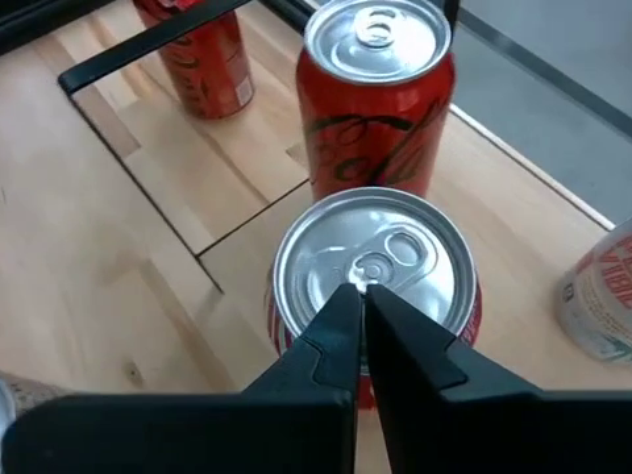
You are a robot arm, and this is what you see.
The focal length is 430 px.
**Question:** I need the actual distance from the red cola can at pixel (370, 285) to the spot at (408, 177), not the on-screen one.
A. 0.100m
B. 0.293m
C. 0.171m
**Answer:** A

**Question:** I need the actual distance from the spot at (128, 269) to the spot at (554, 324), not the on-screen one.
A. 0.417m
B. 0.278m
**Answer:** B

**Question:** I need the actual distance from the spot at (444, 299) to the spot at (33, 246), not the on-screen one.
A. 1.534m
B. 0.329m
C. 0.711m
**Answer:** B

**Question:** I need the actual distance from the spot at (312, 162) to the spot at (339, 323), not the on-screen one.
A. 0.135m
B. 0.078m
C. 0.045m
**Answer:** A

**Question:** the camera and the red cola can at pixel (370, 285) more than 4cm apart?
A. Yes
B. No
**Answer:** A

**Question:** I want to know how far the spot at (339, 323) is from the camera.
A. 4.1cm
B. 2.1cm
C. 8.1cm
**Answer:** C

